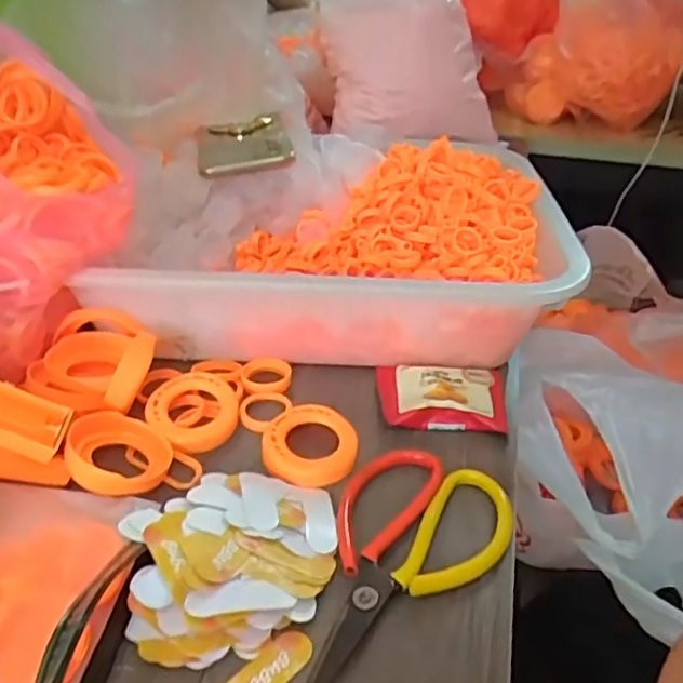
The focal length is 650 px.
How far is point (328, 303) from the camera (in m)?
0.46
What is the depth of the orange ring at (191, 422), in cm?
41.7
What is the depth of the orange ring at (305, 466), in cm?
39.9
